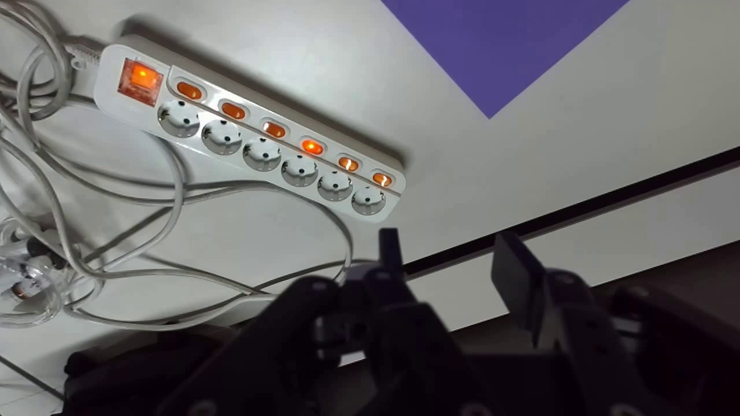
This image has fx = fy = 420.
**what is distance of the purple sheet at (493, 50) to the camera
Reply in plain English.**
It's 16.8 in away.

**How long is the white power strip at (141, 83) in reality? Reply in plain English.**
It's 12.3 in long.

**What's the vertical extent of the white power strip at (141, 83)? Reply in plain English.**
I'd say 1.5 in.

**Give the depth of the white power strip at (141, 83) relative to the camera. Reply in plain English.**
Roughly 15.2 in.

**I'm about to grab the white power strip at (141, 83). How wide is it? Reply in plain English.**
roughly 3.1 in

